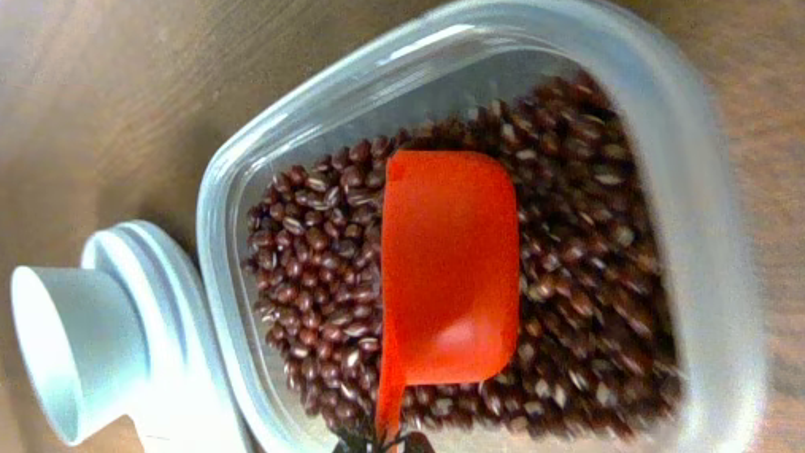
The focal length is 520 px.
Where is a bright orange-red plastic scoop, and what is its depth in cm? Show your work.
Position in the image: (450, 226)
Opposite edges: (447, 382), (453, 151)
Apparent size = √((453 − 447)² + (382 − 151)²) = 231 px
True size ≈ 5.7 cm
Depth = focal length × true size ÷ apparent size = 520 × 5.7 ÷ 231 = 12.8 cm
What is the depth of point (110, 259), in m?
0.349
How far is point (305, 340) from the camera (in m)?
0.179
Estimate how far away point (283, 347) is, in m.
0.188
